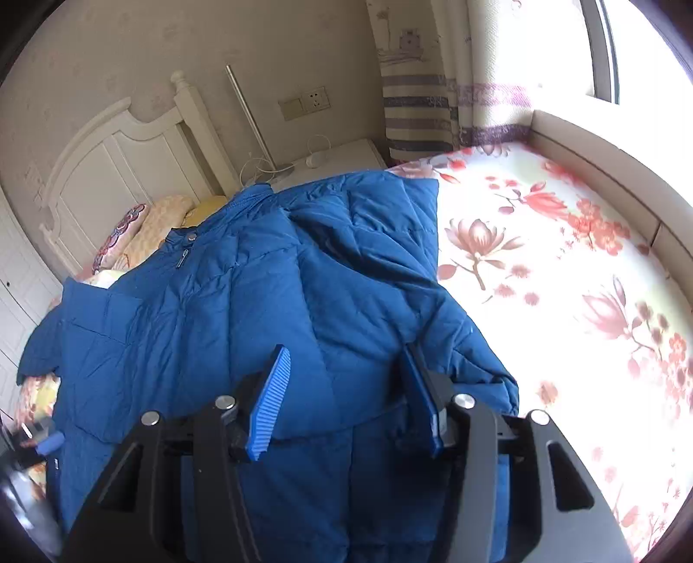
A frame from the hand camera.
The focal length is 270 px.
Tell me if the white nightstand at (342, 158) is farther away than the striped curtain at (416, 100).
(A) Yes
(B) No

(A) Yes

